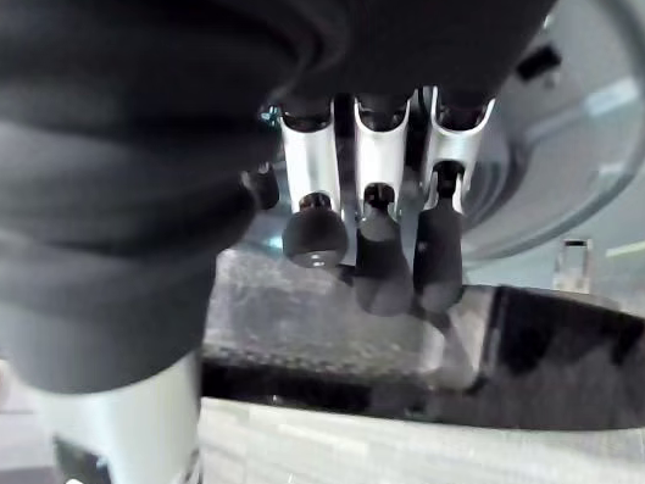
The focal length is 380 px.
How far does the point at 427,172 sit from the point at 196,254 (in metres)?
0.092

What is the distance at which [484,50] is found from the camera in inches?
3.00

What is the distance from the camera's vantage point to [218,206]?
0.220 ft

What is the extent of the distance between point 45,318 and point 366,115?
10.5 cm

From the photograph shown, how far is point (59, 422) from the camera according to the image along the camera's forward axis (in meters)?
0.075

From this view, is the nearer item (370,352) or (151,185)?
(151,185)

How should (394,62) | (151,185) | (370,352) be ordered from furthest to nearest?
(370,352)
(394,62)
(151,185)

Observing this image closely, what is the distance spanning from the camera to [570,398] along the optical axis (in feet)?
0.433

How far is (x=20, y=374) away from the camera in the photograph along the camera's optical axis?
0.070 meters

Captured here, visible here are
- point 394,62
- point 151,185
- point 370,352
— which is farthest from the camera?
point 370,352

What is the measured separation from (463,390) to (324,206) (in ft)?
0.254

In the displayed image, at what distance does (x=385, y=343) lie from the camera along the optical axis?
12.8cm

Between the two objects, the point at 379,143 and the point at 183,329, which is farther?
the point at 379,143

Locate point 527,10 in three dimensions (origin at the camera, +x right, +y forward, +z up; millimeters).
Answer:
(36, 67, 40)

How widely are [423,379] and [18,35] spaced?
4.97 inches

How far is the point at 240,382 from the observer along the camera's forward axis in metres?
0.120

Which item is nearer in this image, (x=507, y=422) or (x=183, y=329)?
(x=183, y=329)

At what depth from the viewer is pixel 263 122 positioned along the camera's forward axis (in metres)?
0.068

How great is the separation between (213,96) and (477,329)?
0.380ft

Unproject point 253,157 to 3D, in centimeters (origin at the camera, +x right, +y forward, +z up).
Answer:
(-1.2, 6.7, 1.5)

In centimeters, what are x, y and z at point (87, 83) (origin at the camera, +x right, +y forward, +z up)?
(-2.8, 4.6, 1.9)

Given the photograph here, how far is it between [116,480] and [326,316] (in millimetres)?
69

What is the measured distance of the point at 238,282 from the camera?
12.8 cm
